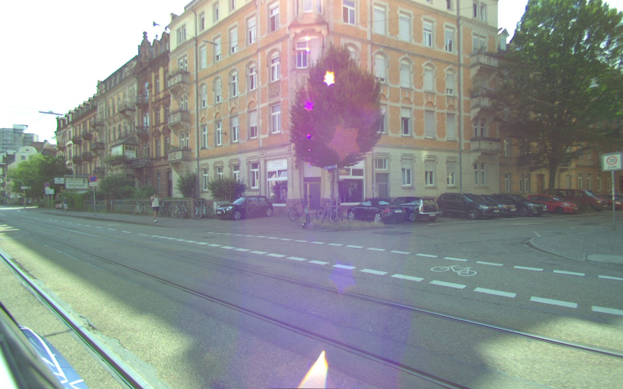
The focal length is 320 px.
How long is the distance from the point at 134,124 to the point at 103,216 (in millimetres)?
17567

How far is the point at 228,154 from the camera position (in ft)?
92.3

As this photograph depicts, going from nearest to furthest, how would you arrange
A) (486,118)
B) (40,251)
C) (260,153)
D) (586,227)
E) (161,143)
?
(40,251)
(586,227)
(260,153)
(486,118)
(161,143)

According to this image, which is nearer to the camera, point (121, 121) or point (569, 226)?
point (569, 226)

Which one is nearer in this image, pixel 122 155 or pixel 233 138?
pixel 233 138

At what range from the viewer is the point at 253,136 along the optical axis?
86.8 feet

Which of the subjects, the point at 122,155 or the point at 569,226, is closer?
the point at 569,226

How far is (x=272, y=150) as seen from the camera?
24511mm

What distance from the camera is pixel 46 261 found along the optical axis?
780cm

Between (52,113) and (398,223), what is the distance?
96.4 feet

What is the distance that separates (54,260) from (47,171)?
61.9 m

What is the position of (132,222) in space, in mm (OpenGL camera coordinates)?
(-11425, -1842, -21231)

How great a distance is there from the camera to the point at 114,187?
33.2 meters

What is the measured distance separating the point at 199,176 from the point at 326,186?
48.8 ft

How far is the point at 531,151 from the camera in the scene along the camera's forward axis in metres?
28.4

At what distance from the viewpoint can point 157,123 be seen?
38432mm

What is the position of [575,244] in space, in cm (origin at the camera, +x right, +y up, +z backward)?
(787, -147, -947)

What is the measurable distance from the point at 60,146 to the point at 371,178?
241 ft

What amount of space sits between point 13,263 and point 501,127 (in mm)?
36054

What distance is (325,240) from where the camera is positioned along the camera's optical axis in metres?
11.1

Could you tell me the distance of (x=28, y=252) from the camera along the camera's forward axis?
915 cm

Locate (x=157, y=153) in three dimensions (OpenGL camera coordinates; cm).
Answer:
(-1772, 455, -3838)

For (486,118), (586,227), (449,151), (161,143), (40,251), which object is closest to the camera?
(40,251)
